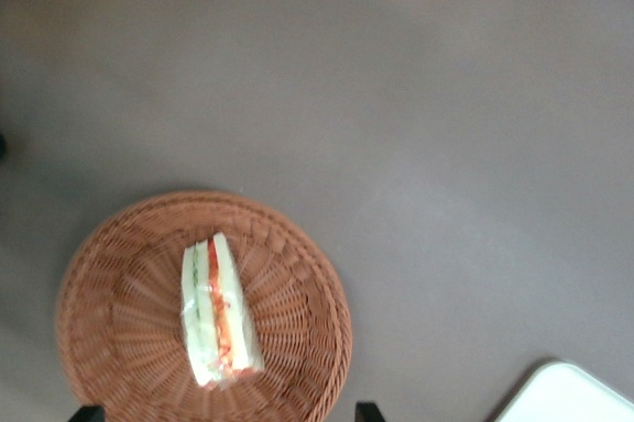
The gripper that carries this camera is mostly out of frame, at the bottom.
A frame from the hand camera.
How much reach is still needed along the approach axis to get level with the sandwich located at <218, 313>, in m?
0.213 m
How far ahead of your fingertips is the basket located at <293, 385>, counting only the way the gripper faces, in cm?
29.2 cm
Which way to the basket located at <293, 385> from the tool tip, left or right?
right
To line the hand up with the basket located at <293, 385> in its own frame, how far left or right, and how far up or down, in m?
right 0.023 m; down 0.126 m
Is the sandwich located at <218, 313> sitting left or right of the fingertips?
left
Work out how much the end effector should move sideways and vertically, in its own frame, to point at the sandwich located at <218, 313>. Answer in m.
left 0.045 m; down 0.022 m
